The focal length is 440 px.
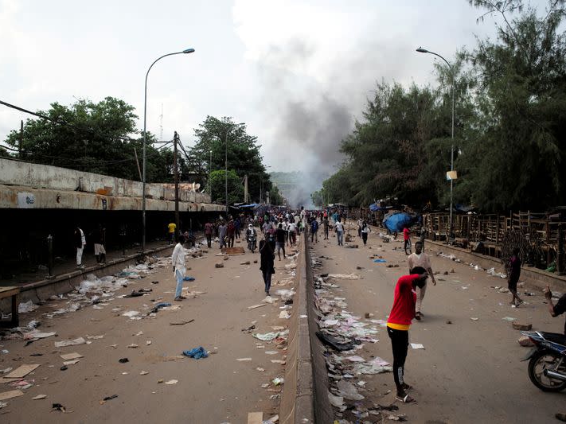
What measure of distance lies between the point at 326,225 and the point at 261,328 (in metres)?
24.1

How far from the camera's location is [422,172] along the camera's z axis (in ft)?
108

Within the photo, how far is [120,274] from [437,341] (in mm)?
10879

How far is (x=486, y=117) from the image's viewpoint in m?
15.9

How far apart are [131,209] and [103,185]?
5.06 ft

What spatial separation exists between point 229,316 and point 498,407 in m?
5.56

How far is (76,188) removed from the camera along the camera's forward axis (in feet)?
54.8

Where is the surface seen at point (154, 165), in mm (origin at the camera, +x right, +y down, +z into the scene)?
(-13845, -5074, 47810)

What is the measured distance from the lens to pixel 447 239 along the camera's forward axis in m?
23.0

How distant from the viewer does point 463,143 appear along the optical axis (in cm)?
2138

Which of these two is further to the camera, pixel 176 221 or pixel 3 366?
pixel 176 221

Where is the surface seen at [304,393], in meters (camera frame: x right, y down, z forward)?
(0.22, 1.84, 4.46)

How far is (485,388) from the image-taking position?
17.0ft

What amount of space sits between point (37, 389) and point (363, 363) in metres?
4.17

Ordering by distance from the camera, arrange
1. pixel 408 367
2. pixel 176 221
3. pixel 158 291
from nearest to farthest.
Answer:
pixel 408 367 → pixel 158 291 → pixel 176 221

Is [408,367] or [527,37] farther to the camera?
[527,37]

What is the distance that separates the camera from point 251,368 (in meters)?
5.97

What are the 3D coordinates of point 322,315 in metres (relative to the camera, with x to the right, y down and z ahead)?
(0.80, 2.13, 9.03)

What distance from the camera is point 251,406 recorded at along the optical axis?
188 inches

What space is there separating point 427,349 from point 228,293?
6081 mm

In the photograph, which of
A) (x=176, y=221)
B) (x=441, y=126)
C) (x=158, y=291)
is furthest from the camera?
(x=441, y=126)

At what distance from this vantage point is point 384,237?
3065cm

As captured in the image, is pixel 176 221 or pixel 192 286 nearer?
pixel 192 286
